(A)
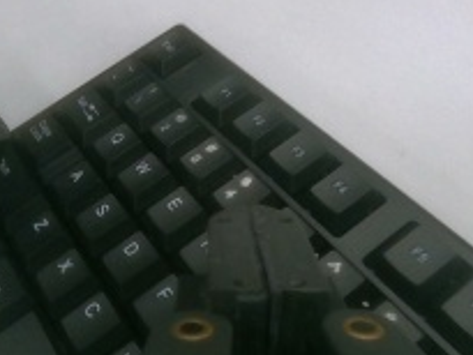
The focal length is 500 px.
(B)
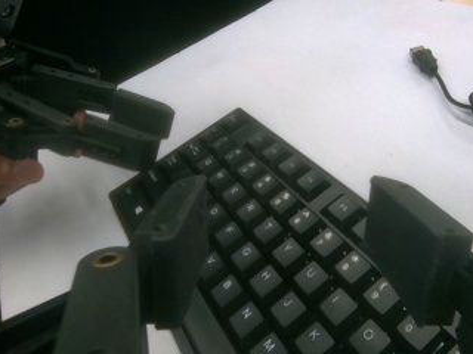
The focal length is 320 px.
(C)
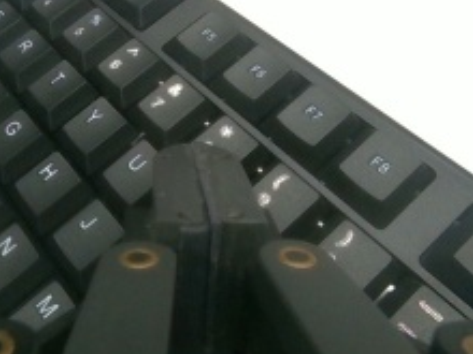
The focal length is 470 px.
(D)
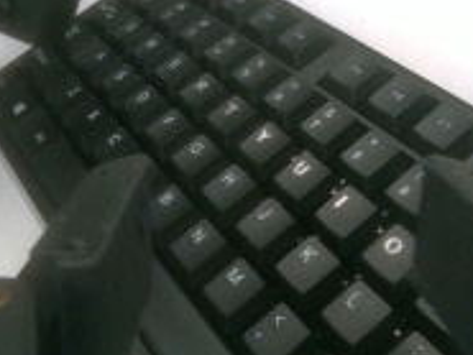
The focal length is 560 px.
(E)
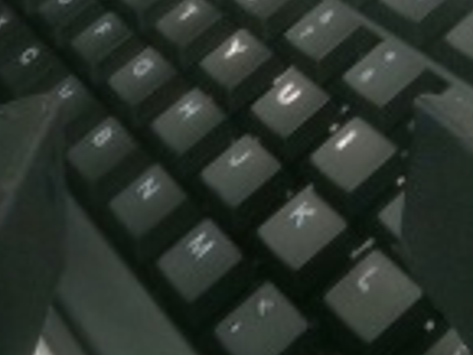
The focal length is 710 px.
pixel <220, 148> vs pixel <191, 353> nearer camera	pixel <191, 353>
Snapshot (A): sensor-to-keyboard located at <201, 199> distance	0.157 m
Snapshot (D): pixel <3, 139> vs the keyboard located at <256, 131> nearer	the keyboard located at <256, 131>
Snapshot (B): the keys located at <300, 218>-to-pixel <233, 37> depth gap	0.225 m
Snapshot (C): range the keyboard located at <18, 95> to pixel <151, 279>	0.094 m
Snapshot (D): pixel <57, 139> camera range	0.214 m
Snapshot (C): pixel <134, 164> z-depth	0.115 m
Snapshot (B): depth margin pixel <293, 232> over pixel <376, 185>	0.089 m
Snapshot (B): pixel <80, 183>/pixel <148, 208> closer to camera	pixel <148, 208>
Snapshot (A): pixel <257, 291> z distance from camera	0.074 m
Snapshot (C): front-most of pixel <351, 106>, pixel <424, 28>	pixel <351, 106>
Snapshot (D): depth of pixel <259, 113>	0.192 m
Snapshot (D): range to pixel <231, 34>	0.219 m
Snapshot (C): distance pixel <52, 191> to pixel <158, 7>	0.065 m
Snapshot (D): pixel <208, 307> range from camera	0.160 m
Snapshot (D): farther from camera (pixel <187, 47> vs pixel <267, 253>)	pixel <187, 47>
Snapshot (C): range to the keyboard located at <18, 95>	0.130 m
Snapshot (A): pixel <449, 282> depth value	0.130 m
